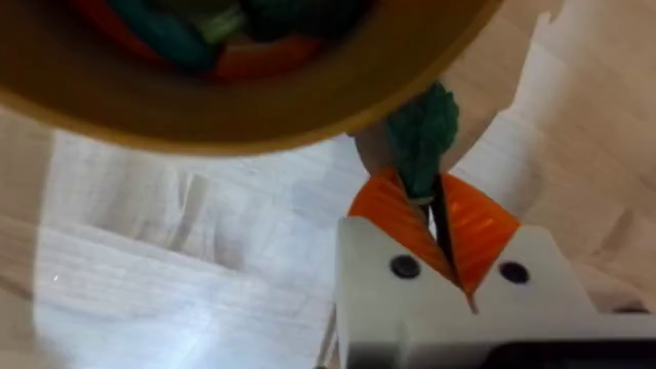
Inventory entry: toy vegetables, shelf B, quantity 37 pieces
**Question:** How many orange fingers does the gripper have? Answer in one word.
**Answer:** Two

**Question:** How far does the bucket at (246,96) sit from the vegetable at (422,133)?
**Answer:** I'd say 0.085 metres.

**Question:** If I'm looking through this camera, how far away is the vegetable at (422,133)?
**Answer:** Approximately 0.168 metres.

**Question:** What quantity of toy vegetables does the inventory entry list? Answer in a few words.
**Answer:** 37 pieces

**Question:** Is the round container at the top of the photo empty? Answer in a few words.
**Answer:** No, it has things inside

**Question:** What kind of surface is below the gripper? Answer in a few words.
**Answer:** A light wooden surface

